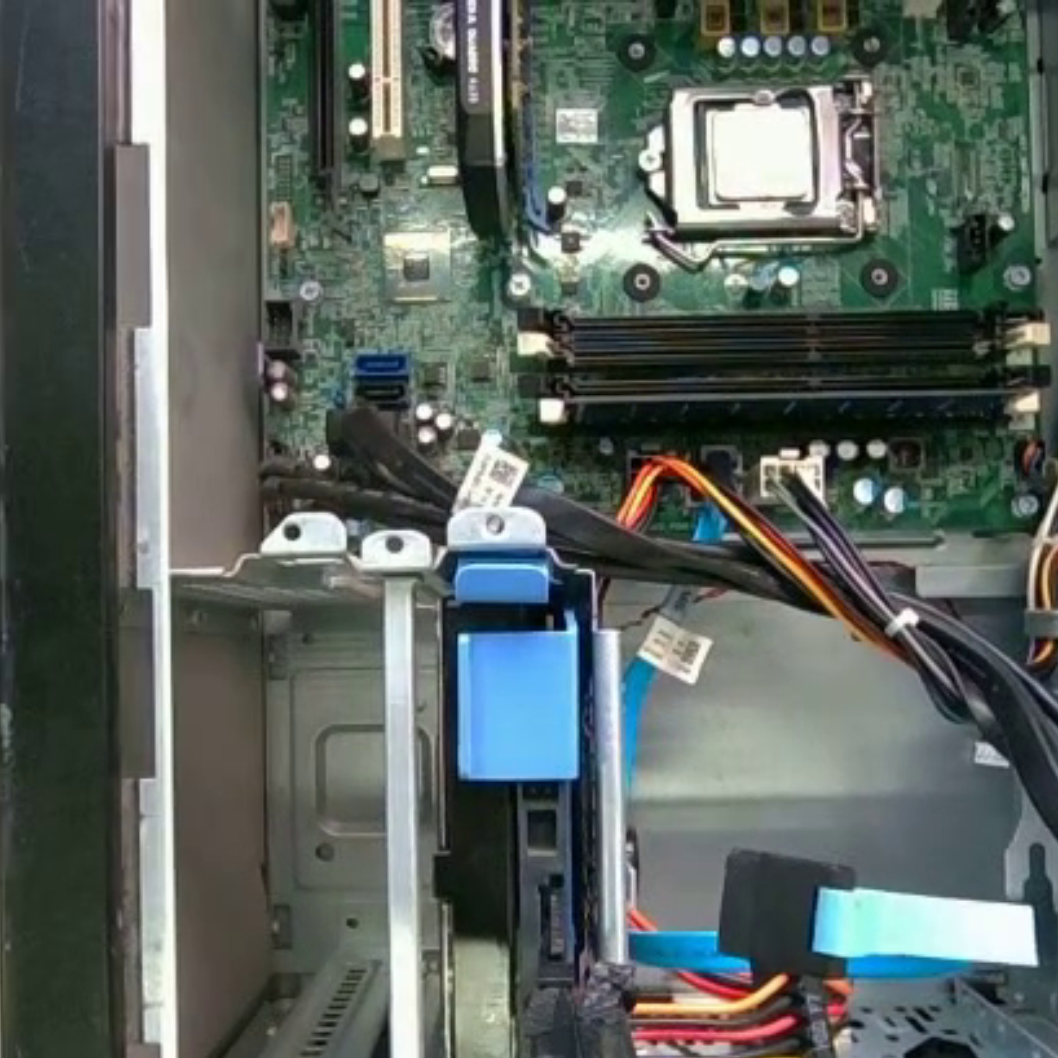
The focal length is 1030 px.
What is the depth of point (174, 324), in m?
0.235
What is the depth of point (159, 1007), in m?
0.170
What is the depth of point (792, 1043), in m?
0.184
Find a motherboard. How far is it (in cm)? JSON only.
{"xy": [606, 234], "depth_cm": 32.2}
